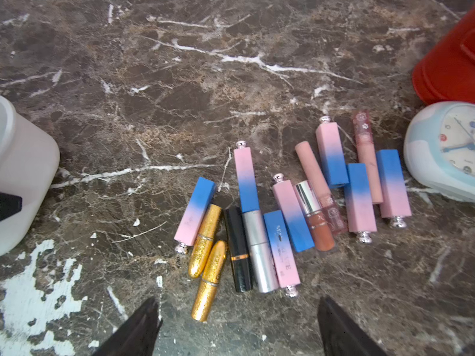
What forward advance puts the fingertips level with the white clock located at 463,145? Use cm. 13.8 centimetres
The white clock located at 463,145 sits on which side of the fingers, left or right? Right
